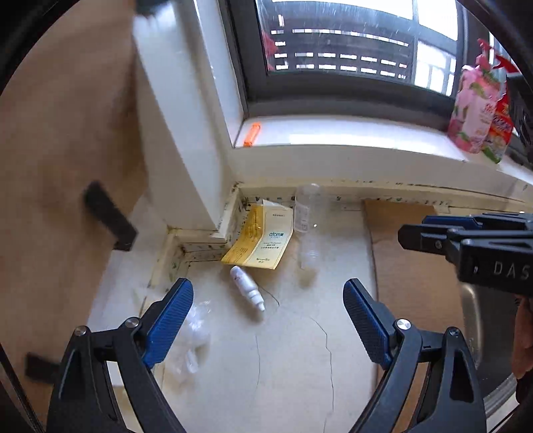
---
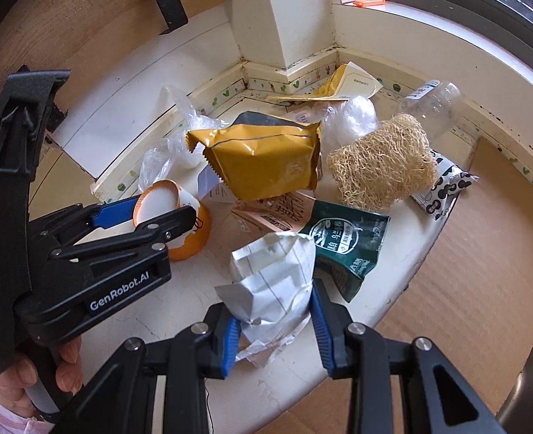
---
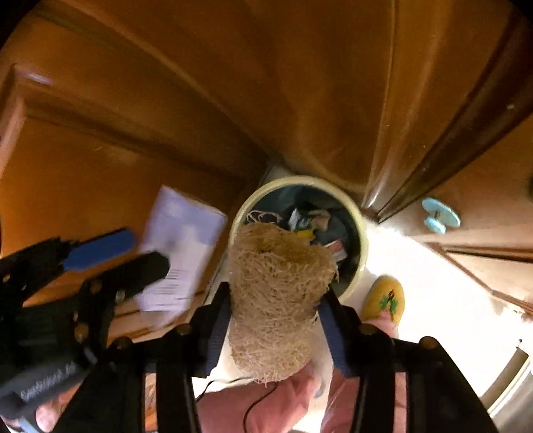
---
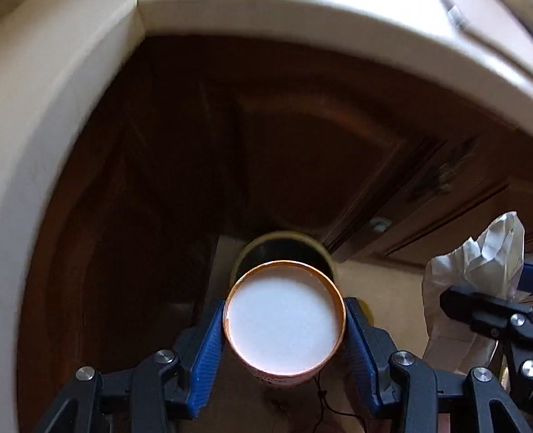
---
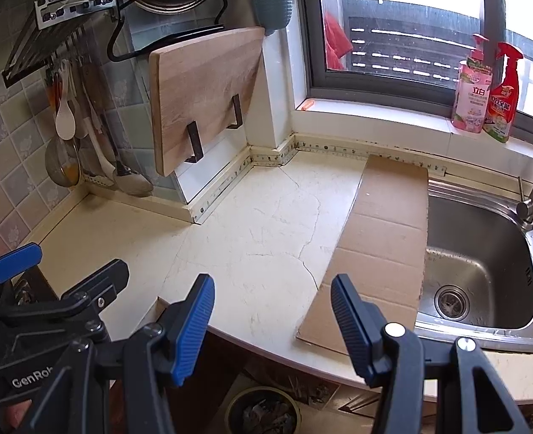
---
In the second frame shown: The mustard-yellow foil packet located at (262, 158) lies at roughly 12.2 cm from the camera.
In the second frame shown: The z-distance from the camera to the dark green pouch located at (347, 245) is 13.3 cm.
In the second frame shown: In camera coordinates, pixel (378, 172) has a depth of 14.0 cm.
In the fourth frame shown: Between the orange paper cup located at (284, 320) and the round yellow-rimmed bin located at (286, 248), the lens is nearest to the orange paper cup.
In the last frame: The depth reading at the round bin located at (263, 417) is 73.4 cm.
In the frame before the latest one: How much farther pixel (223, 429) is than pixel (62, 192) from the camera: 46.6 cm.
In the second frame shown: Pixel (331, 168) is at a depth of 15.3 cm.
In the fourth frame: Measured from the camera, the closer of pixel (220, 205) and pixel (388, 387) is pixel (388, 387).
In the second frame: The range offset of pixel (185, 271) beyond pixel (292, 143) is 7.0 cm.
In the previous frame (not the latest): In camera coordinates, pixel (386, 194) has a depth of 36.4 cm.
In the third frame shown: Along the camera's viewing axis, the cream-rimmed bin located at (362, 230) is 31.1 cm out.
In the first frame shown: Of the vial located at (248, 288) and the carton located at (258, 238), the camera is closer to the vial.
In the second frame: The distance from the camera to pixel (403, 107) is 17.2 cm.
